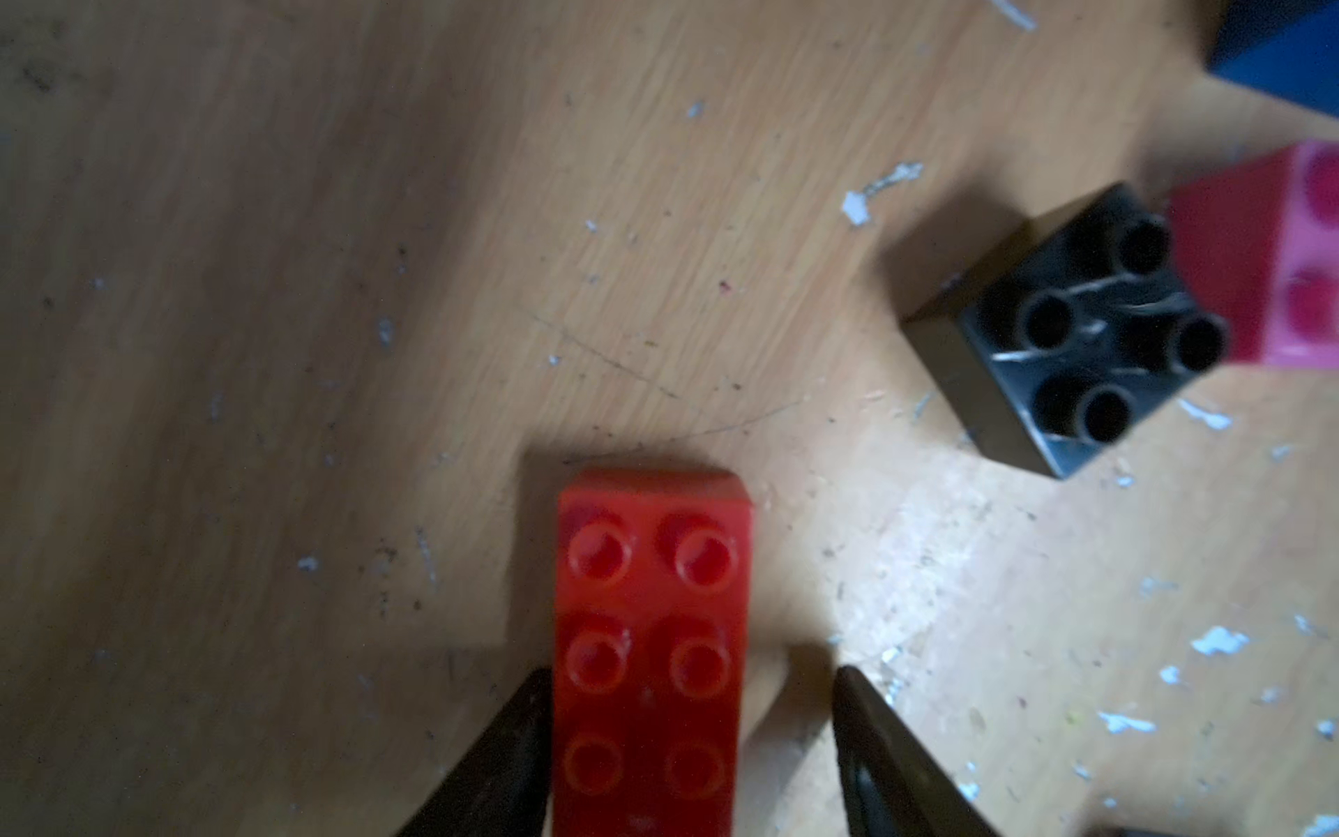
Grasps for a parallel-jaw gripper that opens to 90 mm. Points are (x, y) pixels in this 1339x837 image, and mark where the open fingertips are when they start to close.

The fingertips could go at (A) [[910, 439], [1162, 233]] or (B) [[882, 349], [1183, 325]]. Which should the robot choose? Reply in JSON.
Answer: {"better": "A", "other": "blocked"}

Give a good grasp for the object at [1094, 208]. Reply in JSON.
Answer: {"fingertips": [[903, 162], [1151, 497]]}

